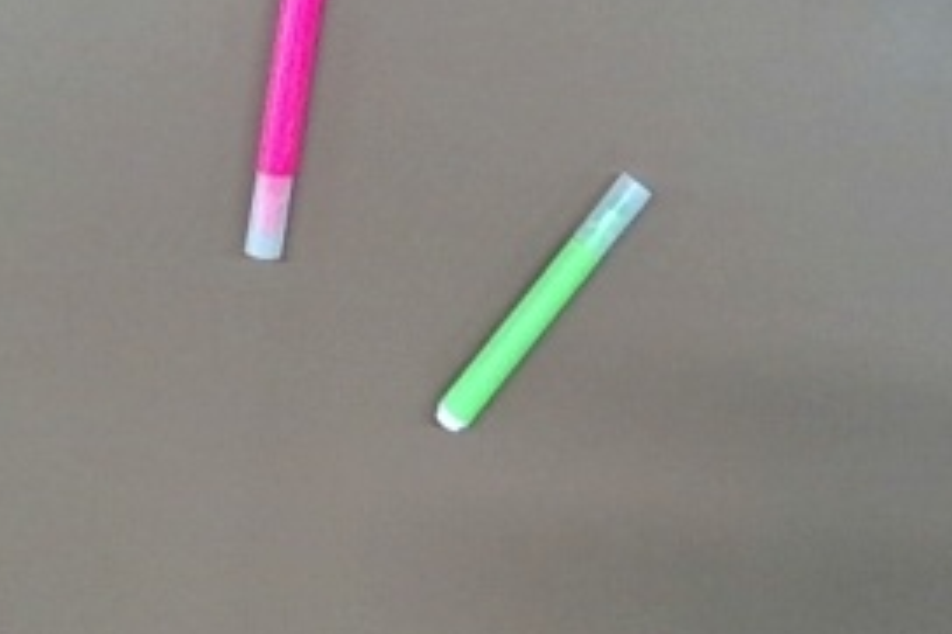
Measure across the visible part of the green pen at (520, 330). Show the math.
Real size ~ 13.3 cm
Endpoints: (443, 427), (638, 183)
Apparent size = sqrt((638 - 443)**2 + (427 - 183)**2) = 312 px
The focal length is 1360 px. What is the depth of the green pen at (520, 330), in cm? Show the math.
Depth = focal length * real size / apparent size = 1360 * 13.3 / 312 = 58.0 cm
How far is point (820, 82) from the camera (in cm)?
56.6
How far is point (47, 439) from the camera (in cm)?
59.4
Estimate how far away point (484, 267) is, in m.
0.580
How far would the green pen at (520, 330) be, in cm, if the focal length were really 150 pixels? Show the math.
Depth = focal length * real size / apparent size = 150 * 13.3 / 312 = 6.4 cm
